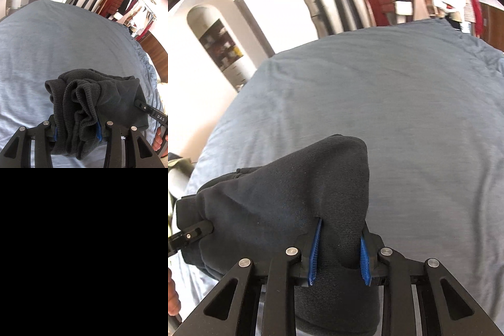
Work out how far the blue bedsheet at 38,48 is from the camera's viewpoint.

21 centimeters.

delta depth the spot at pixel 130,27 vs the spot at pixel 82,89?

99 centimeters.

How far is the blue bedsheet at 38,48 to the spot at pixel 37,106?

17 centimeters.

